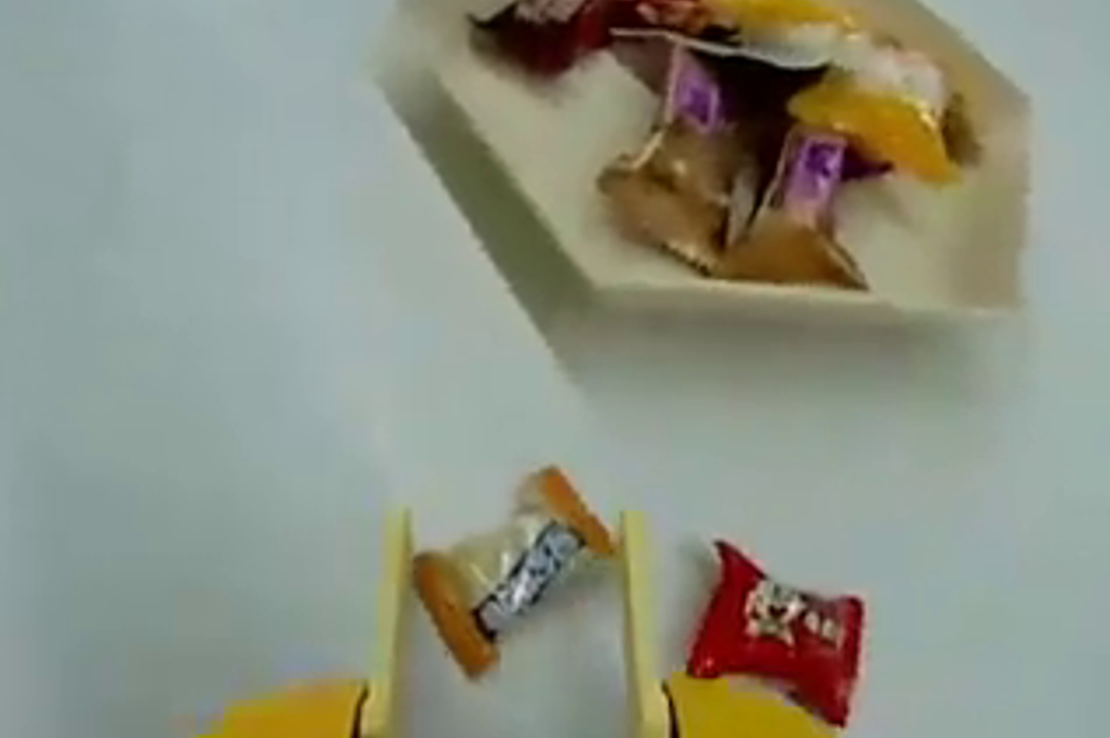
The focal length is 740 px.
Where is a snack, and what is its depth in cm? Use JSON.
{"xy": [491, 578], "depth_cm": 14.4}
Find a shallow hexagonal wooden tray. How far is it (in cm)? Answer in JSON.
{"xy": [540, 138], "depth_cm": 21.3}
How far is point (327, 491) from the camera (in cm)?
15.8
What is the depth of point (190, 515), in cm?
15.2
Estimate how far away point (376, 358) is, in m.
0.177
